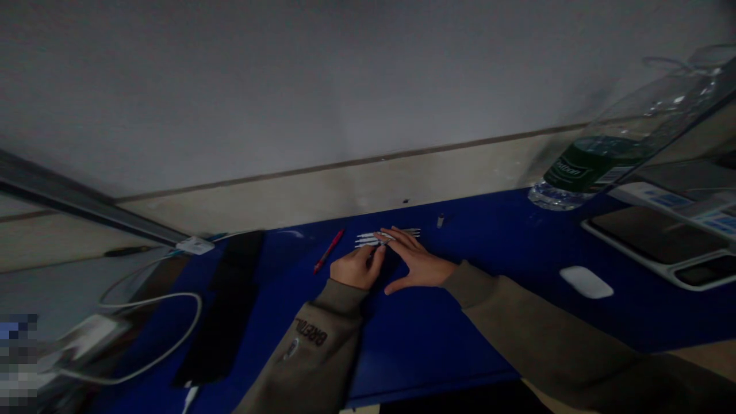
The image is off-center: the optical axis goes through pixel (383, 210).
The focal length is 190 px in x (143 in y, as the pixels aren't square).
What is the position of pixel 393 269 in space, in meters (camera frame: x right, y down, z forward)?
(0.017, 0.135, 0.321)

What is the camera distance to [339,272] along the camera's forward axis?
305 millimetres

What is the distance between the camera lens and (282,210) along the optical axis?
1.504 ft

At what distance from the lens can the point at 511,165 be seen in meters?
0.445

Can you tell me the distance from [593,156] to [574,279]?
0.273 m

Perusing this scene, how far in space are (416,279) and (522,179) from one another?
0.443 metres

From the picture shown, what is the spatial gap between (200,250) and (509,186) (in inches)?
32.26

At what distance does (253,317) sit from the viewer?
33.4 centimetres

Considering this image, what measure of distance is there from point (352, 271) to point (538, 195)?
18.38 inches

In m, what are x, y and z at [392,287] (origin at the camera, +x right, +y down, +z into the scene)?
(0.015, 0.168, 0.305)

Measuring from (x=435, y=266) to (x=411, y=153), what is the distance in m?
0.273

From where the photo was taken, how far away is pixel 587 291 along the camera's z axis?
0.940ft

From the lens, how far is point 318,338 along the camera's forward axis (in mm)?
245

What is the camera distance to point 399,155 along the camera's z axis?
36.0 cm

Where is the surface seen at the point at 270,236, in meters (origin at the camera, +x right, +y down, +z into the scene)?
(-0.290, 0.091, 0.481)

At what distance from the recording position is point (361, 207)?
0.481m

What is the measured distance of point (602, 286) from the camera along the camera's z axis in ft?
0.937
